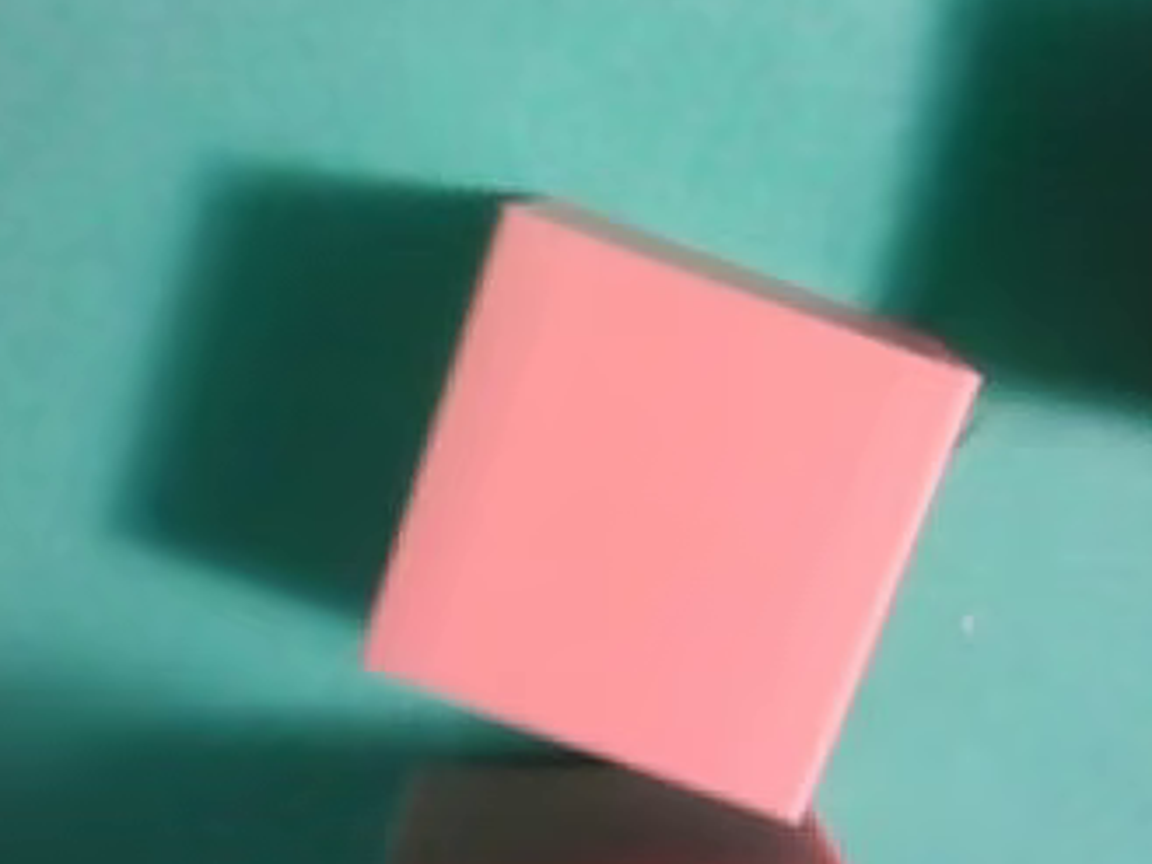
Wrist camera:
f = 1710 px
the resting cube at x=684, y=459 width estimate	3.0 centimeters.
